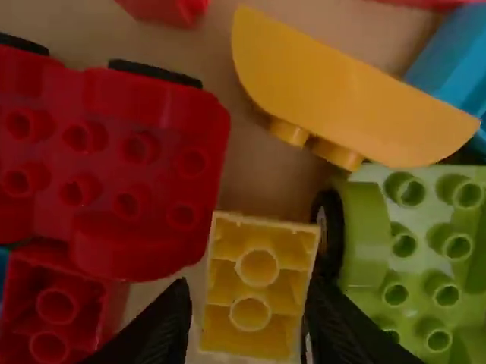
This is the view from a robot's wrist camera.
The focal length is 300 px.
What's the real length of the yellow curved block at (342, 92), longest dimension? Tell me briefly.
About 0.06 m.

